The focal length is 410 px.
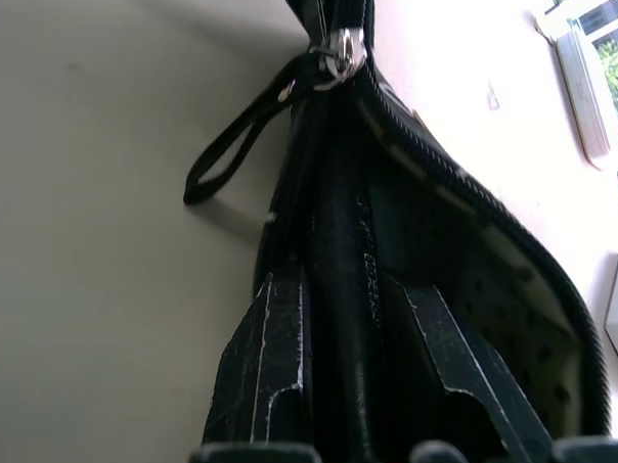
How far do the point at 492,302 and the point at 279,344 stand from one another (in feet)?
0.157

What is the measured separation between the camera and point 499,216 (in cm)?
8.1

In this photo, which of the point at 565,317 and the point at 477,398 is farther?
the point at 565,317

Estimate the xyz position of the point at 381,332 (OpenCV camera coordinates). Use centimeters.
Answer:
(1.4, 2.0, 7.9)

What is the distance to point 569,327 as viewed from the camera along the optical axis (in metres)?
0.086

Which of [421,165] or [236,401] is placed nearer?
[236,401]

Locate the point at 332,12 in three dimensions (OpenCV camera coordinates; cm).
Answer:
(0.6, -5.3, 9.7)

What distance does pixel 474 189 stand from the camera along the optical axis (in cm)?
8.2

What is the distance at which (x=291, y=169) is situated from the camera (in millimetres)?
104

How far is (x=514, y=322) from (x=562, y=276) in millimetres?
18

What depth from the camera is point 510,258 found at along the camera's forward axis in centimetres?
9.3

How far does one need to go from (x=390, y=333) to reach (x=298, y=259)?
0.033 meters

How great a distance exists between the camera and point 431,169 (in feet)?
0.280

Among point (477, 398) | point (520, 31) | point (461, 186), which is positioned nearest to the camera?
point (477, 398)

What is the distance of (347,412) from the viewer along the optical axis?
2.62 inches

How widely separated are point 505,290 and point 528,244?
1.2cm

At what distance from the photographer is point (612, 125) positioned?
52.8 cm

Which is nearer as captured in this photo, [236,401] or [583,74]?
[236,401]

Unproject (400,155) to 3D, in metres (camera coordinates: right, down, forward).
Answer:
(0.020, -0.017, 0.090)

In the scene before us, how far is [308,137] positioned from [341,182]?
0.014 metres

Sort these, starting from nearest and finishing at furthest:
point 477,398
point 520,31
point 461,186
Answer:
1. point 477,398
2. point 461,186
3. point 520,31

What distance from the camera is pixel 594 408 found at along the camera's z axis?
0.071 metres

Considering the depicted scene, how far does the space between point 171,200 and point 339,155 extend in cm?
6.1
